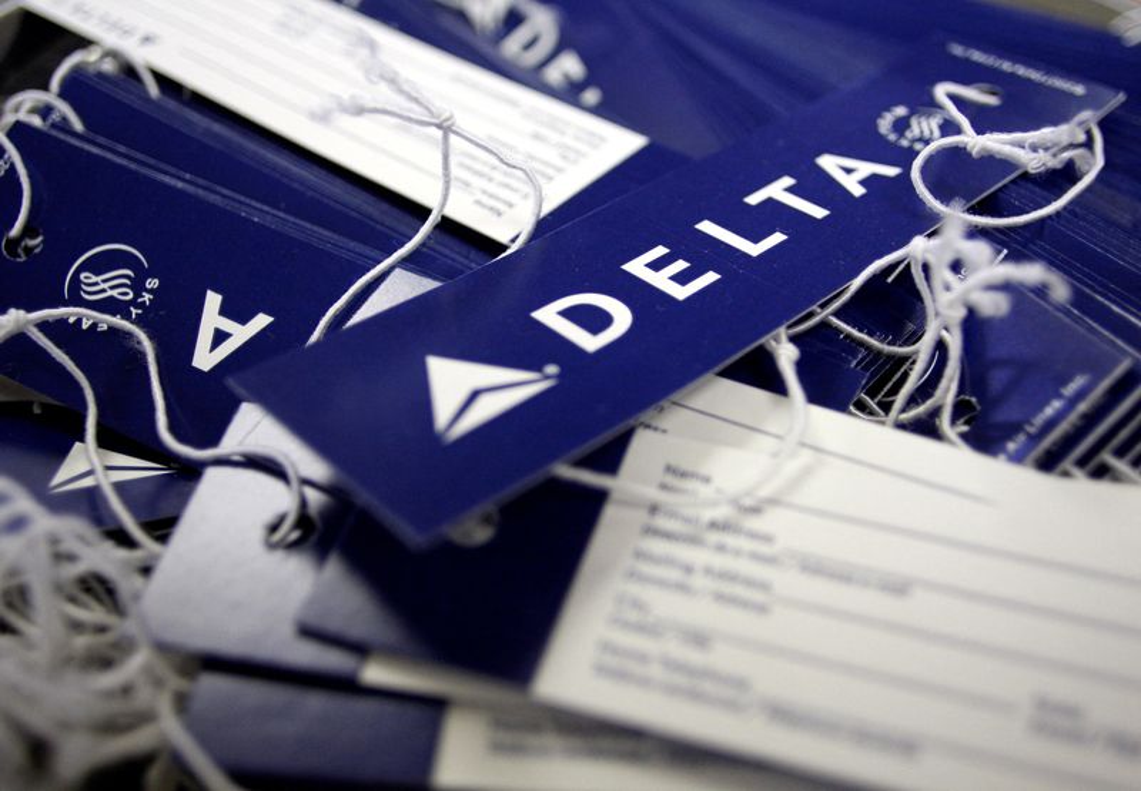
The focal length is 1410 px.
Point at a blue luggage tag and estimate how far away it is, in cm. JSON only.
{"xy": [628, 300], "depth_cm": 21.1}
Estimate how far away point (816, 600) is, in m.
0.19
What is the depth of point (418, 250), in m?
0.24
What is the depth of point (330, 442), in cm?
18.5
